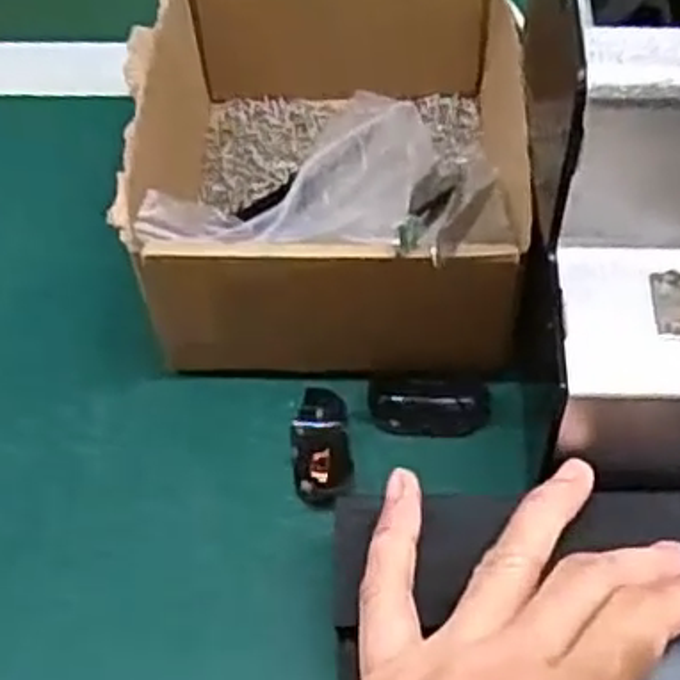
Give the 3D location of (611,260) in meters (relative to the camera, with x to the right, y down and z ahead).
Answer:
(0.087, -0.025, 0.338)

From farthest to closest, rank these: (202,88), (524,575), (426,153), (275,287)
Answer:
(202,88) > (426,153) > (275,287) > (524,575)

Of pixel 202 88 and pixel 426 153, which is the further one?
pixel 202 88

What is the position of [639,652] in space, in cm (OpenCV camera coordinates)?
(7.7, 8.0, 26.7)

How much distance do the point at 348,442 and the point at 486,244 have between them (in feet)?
0.298

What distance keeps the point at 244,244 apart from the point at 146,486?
0.321ft

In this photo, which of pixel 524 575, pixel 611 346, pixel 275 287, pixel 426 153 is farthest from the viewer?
pixel 426 153

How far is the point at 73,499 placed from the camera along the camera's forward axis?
1.291 feet

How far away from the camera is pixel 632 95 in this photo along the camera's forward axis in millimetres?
296

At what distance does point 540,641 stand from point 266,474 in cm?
15.1

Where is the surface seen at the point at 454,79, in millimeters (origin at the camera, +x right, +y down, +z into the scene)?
(54, -122, 506)

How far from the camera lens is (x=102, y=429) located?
416 mm

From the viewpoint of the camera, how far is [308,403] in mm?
402

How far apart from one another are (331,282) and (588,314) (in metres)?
0.102

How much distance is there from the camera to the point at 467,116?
499mm

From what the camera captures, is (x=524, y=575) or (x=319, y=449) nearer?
(x=524, y=575)

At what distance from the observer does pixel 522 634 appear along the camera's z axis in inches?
10.77

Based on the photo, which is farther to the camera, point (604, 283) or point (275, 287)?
point (275, 287)

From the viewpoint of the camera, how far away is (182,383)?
0.429m

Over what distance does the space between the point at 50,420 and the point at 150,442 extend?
0.042m

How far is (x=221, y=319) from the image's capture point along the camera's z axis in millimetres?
390

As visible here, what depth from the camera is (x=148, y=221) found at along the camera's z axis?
37.8 centimetres

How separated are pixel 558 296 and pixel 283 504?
127mm
